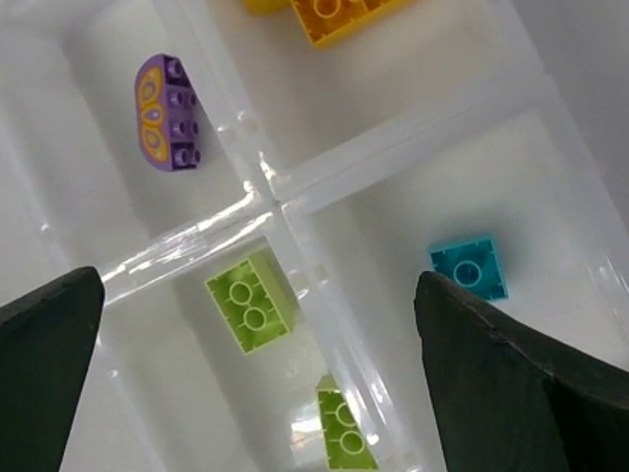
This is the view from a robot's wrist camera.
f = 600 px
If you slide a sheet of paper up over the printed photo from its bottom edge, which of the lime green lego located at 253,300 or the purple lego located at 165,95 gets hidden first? the lime green lego
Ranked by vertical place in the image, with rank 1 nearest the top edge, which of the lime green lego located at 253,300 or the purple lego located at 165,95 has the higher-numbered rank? the lime green lego
